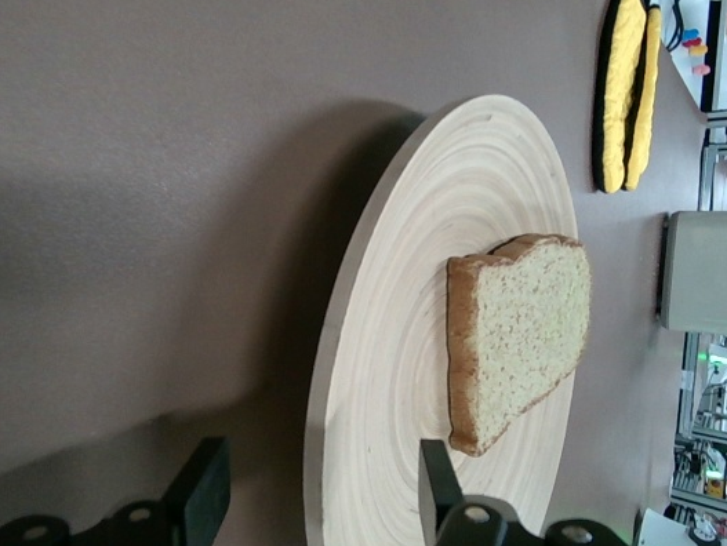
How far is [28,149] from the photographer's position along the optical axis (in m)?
0.135

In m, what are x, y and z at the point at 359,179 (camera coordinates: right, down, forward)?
(-0.002, -0.043, 0.251)

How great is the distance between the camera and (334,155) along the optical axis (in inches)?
9.24

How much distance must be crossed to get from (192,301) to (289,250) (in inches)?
1.95

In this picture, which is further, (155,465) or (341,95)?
(341,95)

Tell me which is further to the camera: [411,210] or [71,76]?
[411,210]

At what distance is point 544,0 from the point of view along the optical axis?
1.425 ft

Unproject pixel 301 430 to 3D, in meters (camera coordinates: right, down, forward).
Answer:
(-0.027, 0.068, 0.229)

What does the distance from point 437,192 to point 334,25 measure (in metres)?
0.085

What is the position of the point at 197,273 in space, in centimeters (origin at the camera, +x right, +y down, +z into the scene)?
(-5.6, 0.0, 18.0)

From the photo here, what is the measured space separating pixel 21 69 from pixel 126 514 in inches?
4.35

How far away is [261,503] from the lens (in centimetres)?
21.1

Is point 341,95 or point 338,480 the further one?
point 341,95

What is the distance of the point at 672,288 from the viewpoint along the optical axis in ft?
3.582

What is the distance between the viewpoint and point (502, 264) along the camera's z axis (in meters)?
0.298

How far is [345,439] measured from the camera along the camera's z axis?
20.2 cm

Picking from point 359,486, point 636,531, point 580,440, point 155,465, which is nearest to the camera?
point 155,465

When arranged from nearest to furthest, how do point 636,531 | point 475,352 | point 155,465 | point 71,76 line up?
point 71,76, point 155,465, point 475,352, point 636,531

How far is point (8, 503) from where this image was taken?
136 millimetres

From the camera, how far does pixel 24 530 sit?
0.103 m

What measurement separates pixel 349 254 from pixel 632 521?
116.2cm

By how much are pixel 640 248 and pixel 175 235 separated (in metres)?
0.888

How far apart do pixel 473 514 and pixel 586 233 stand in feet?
1.771
